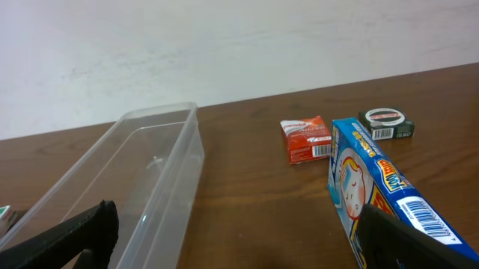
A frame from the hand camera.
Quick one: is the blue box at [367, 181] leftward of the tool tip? nope
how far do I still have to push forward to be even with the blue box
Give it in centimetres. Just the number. 9.6
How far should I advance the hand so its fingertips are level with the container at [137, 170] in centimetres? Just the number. 26.7
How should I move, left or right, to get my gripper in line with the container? left
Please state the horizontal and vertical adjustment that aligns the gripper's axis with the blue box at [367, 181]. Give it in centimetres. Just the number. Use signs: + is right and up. (10.8, -4.9)
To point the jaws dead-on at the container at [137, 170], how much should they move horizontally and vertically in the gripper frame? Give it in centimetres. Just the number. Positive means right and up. (-16.8, -15.2)
